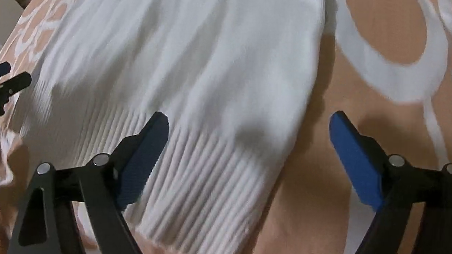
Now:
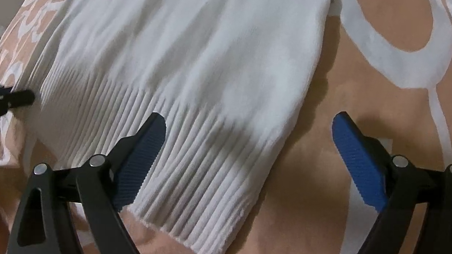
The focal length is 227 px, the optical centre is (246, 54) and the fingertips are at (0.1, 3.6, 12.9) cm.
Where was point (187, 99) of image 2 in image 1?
[188, 122]
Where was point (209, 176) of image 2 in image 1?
[214, 196]
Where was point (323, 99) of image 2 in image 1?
[320, 119]
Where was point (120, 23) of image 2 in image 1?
[119, 43]
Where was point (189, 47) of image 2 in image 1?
[188, 69]
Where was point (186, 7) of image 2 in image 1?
[183, 27]
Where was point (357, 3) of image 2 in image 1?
[351, 19]
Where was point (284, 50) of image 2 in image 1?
[282, 71]
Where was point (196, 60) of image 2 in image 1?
[195, 82]
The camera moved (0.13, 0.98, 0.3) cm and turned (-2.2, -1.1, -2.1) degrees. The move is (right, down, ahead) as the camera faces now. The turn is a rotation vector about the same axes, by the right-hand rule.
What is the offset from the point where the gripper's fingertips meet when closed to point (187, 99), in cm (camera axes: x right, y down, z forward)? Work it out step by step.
Same point in image 1: (188, 122)
Lens distortion: too large to triangulate
Depth ~ 14.7 cm
Right of the camera ~ -4.0 cm
Down from the camera ~ 3.0 cm
From the fingertips = (right, down, depth) - fingertips = (-4.0, 3.0, 14.7) - (0.1, 3.6, 12.9) = (-4.1, -0.6, 1.8) cm
Between the fingers? no
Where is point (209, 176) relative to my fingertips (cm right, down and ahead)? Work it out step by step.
Same point in image 1: (214, 196)
Lens distortion: too large to triangulate
Depth ~ 11.8 cm
Right of the camera ~ -2.2 cm
Down from the camera ~ 7.2 cm
From the fingertips = (right, down, depth) - fingertips = (-2.2, 7.2, 11.8) - (0.1, 3.6, 12.9) = (-2.3, 3.6, -1.1) cm
Between the fingers? no
